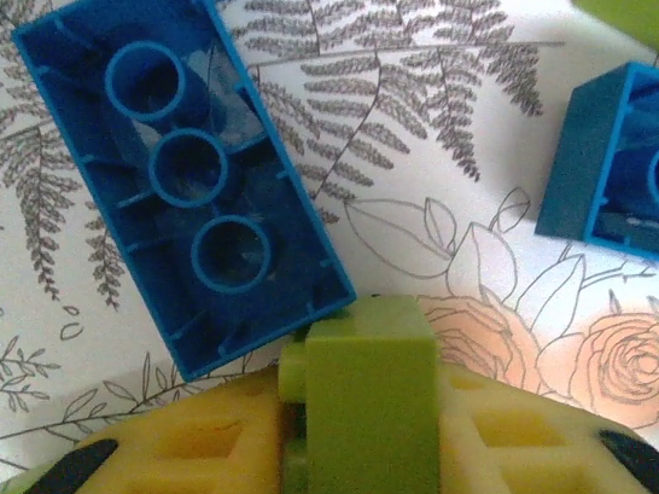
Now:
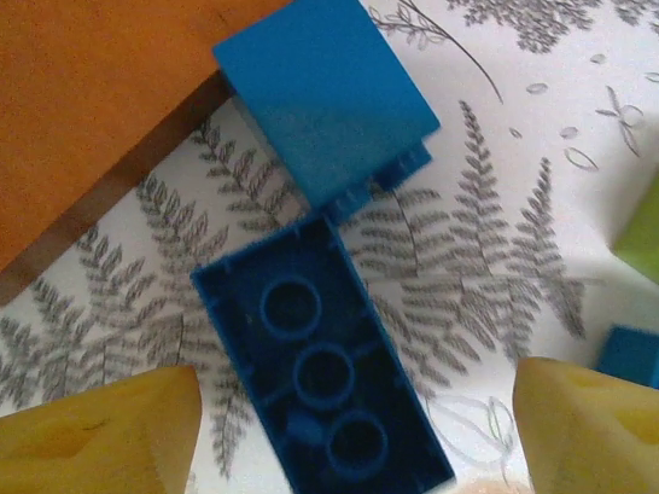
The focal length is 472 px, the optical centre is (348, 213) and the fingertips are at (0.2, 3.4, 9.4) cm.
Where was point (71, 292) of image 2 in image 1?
out of view
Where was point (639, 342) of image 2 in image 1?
[602, 91]
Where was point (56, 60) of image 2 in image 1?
out of view
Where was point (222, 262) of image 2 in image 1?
[51, 18]
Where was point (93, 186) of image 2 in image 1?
out of view
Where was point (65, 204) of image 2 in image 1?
out of view
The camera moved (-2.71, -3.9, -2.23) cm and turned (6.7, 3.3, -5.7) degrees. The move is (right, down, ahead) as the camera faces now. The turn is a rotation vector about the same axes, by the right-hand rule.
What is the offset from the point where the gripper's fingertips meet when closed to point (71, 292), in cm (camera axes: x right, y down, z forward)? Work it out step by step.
In image 1: out of view, so can't triangulate
Estimated depth ≈ 11.6 cm
Right of the camera = (x − centre x) × depth / focal length = (71 − 348) × 11.6 / 472 = -6.8 cm
Down from the camera = (y − centre y) × depth / focal length = (292 − 213) × 11.6 / 472 = 1.9 cm
From the fingertips = (right, down, depth) − fingertips = (-6.8, 1.9, 11.6) − (0.2, 3.4, 9.4) = (-7.0, -1.5, 2.2) cm
Is that point where the fingertips would close? no
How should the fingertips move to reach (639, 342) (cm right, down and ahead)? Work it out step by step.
In image 1: (602, 91)
Lens distortion: small
With the camera's turn undone = (602, 91) rotated by (-6.7, -3.3, 5.7) degrees = (571, 174)
Shift in y = 174 − 342 = -168 px
Pixels from centre = 174 − 213 = -39 px
Depth = (focal length × move down − pixels from centre × move ahead) / shift = (472 × (-3.9) − (-39) × (-2.23)) / (-168) = (-1840.8 − 86.97) / (-168) = -1927.77 / (-168) = 11.5 cm
Right of the camera = (x − centre x) × depth / focal length = (639 − 348) × 11.5 / 472 = 7.1 cm
Down from the camera = (y − centre y) × depth / focal length = (342 − 213) × 11.5 / 472 = 3.1 cm
From the fingertips = (right, down, depth) − fingertips = (7.1, 3.1, 11.5) − (0.2, 3.4, 9.4) = (6.9, -0.3, 2.1) cm
Is that point where the fingertips would close? no
